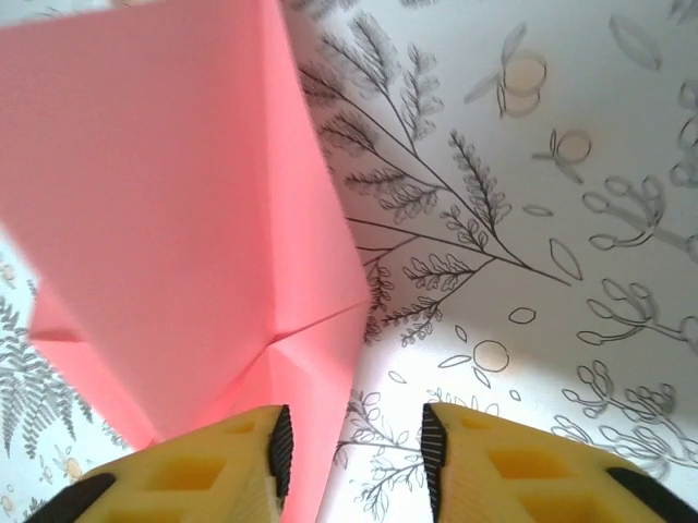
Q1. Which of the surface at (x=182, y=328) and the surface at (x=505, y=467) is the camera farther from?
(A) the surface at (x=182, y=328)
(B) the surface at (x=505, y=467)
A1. A

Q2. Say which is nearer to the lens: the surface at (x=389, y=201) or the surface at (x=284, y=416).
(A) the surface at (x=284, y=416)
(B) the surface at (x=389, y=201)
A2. A

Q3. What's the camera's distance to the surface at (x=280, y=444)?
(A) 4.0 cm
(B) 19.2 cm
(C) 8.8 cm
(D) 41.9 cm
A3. C

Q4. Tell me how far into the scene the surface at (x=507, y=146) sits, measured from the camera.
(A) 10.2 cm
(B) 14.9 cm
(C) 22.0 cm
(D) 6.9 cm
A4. A

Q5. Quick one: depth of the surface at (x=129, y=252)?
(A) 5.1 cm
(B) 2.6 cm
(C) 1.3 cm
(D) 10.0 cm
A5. D

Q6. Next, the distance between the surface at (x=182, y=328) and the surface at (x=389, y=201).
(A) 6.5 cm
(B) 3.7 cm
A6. A

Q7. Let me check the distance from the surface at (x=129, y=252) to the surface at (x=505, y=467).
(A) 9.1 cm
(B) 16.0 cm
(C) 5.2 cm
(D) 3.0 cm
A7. A

